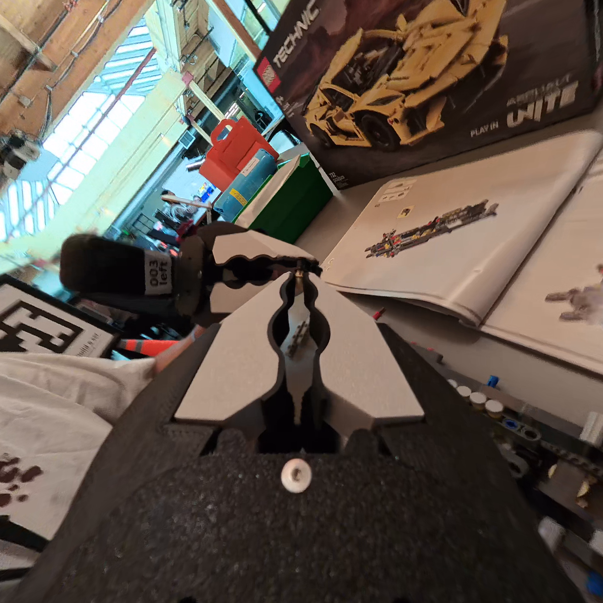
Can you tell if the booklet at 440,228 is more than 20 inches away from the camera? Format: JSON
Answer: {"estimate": false}
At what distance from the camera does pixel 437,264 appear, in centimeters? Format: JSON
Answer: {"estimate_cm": 24.1}
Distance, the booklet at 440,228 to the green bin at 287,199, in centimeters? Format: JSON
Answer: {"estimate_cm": 33.5}
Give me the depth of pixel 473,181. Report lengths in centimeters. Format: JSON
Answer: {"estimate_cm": 28.6}
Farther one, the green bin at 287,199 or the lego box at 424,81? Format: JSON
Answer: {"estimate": "green bin"}
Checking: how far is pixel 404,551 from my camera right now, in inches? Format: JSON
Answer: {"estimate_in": 1.6}
